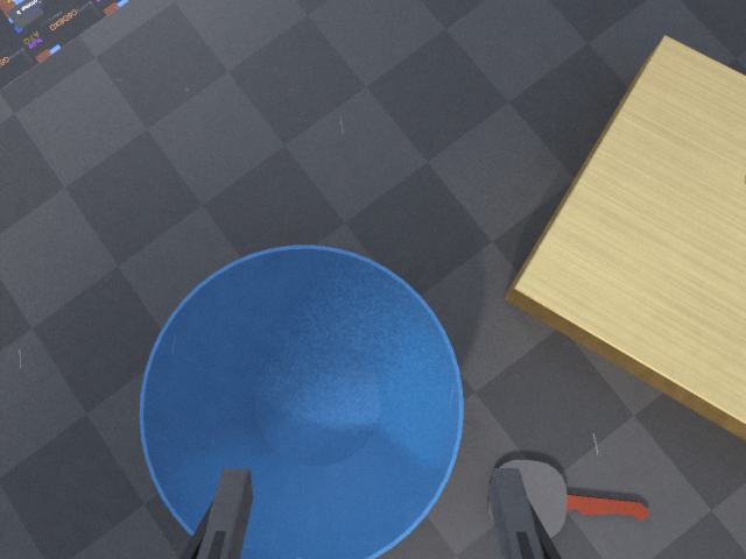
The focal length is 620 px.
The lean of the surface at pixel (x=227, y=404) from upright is 42°.
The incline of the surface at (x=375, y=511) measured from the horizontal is 57°.
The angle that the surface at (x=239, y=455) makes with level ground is 48°.
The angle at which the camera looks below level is 80°.
